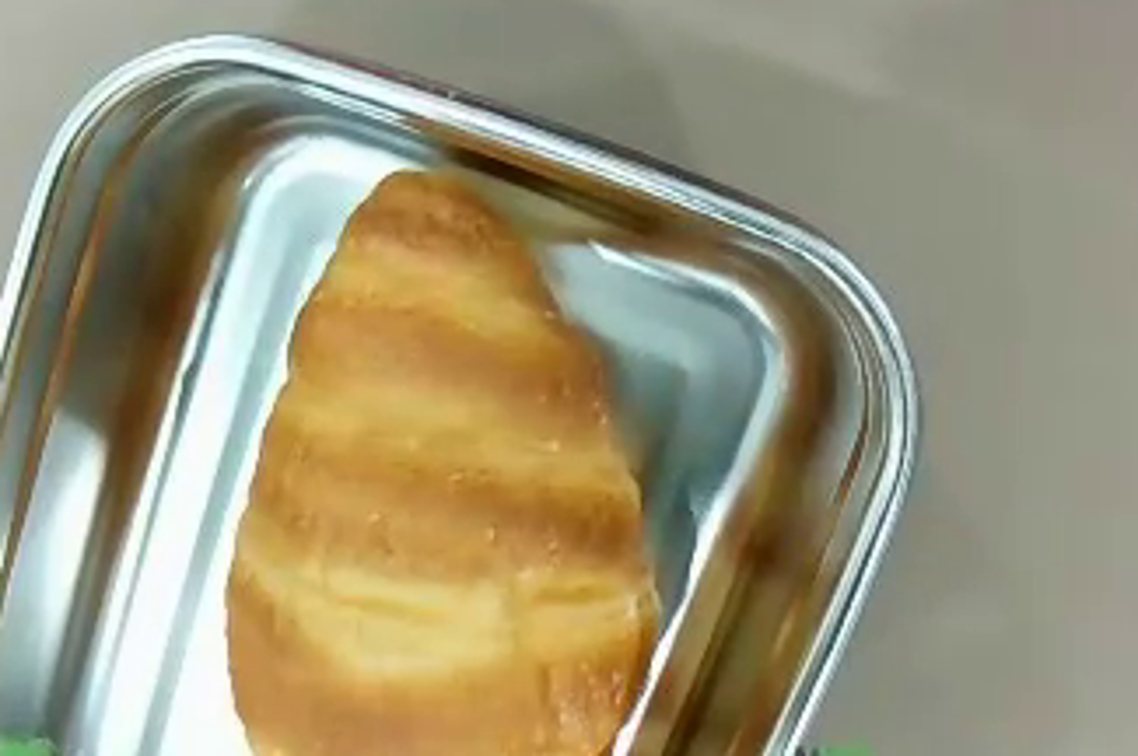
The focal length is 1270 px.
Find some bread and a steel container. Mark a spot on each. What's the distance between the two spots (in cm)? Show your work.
Bread: at (439, 575), depth ≈ 18.3 cm
Steel container: at (29, 554), depth ≈ 20.4 cm
Offset across the image ≈ 6.9 cm
Depth offset = 20.4 − 18.3 = 2.1 cm
Distance = √(offset across the image² + depth offset²) = √(6.9² + 2.1²) = 7.2 cm
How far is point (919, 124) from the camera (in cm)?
20.2
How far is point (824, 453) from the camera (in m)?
0.205
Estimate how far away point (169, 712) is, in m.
0.239
